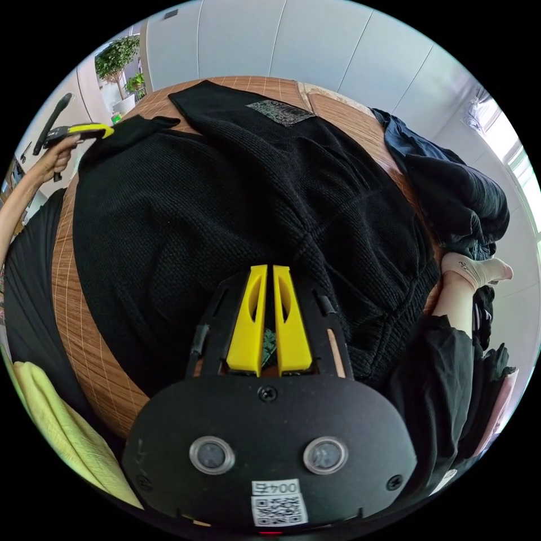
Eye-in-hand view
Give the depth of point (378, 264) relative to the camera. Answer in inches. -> 7.5 inches
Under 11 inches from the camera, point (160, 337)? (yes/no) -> Yes
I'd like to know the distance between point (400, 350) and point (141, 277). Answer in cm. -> 38.9 centimeters
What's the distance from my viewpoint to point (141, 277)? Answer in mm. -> 173 millimeters
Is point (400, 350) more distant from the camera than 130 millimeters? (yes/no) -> Yes
